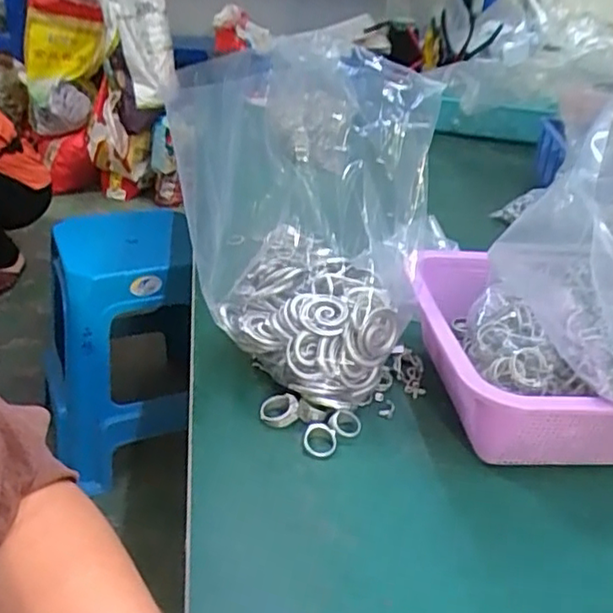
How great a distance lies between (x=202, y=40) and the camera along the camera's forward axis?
211.7 centimetres

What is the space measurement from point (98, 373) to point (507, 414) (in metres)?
0.999

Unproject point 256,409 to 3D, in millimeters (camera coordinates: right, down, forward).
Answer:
(-37, 76, 476)

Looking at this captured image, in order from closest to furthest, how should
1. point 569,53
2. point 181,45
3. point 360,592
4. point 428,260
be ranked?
1. point 360,592
2. point 428,260
3. point 569,53
4. point 181,45

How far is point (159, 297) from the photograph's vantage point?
1.202 m

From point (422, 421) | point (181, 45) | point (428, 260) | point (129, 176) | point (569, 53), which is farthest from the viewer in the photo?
point (129, 176)

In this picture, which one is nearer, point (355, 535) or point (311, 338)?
point (355, 535)

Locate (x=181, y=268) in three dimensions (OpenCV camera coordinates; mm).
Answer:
(-234, -72, 1201)

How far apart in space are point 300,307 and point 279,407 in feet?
0.252

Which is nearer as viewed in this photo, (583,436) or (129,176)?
(583,436)

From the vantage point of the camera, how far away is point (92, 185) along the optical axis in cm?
250.3

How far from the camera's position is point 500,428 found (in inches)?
16.22

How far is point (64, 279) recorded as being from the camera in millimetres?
1182

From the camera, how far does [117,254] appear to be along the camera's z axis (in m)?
1.229

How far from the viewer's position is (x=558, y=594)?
0.370 metres

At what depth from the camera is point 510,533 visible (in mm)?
404

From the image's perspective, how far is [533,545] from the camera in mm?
397

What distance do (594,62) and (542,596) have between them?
1.288 m

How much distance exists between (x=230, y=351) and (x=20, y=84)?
2279 mm

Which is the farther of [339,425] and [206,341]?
[206,341]

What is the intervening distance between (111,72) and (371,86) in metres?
2.095

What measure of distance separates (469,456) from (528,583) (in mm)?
106

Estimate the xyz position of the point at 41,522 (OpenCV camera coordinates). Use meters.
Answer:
(-0.122, 0.100, 0.296)
